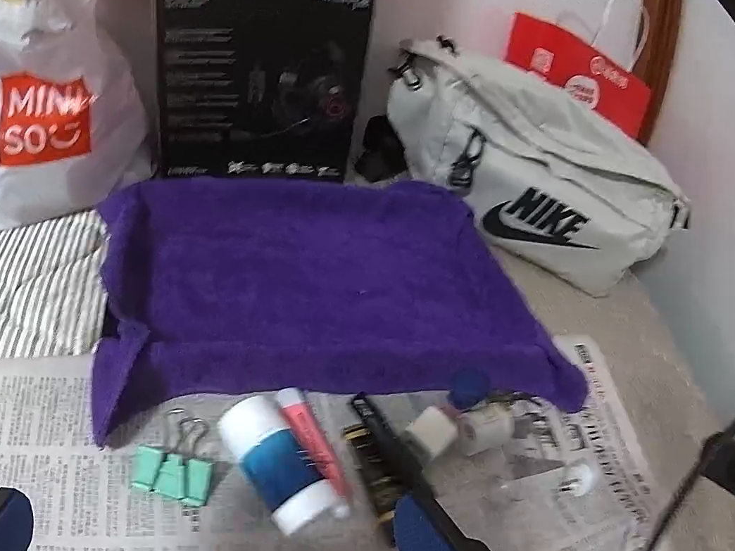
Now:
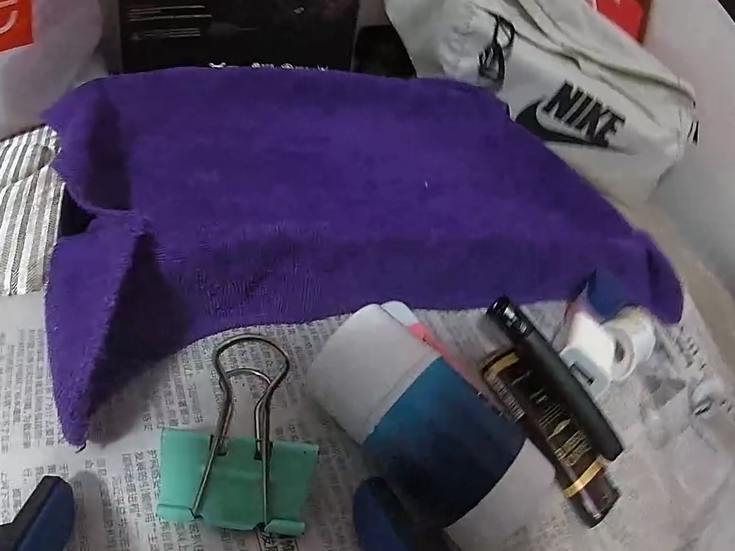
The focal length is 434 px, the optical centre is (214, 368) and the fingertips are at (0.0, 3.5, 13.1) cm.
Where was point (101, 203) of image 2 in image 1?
[126, 308]
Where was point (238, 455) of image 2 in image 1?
[173, 463]
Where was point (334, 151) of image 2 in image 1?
[304, 258]
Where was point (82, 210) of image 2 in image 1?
[113, 316]
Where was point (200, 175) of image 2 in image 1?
[199, 279]
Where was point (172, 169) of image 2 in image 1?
[182, 272]
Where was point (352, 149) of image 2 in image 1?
[320, 255]
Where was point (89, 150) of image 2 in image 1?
[124, 259]
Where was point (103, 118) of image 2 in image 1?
[139, 221]
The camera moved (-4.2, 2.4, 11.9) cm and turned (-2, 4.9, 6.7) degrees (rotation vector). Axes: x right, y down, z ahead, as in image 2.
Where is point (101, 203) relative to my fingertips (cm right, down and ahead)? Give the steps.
Same point in image 1: (126, 308)
Lens distortion: too large to triangulate
Depth ≈ 15.1 cm
Right of the camera ≈ -4.3 cm
Down from the camera ≈ -6.2 cm
From the fingertips = (right, down, depth) - fingertips = (-4.3, -6.2, 15.1) - (0.0, 3.5, 13.1) = (-4.3, -9.7, 2.0) cm
Between the fingers? no
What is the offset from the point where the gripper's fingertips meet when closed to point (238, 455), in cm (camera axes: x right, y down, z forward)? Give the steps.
Same point in image 1: (173, 463)
Lens distortion: small
With the camera's turn undone = (173, 463) rotated by (2, -4.9, -6.7) degrees = (146, 454)
Parallax in x = 146 - 238 = -92 px
Pixels from centre = 146 - 214 = -68 px
Depth = (focal length · move right - pixels from centre · move ahead) / parallax = (434 · (-4.2) - (-68) · 11.9) / (-92) = (-1822.8 - (-809.2)) / (-92) = -1013.6 / (-92) = 11.0 cm
Right of the camera = (x - centre x) · depth / focal length = (238 - 214) · 11.0 / 434 = 0.6 cm
Down from the camera = (y - centre y) · depth / focal length = (455 - 368) · 11.0 / 434 = 2.2 cm
From the fingertips = (right, down, depth) - fingertips = (0.6, 2.2, 11.0) - (0.0, 3.5, 13.1) = (0.6, -1.3, -2.1) cm
Between the fingers? maybe
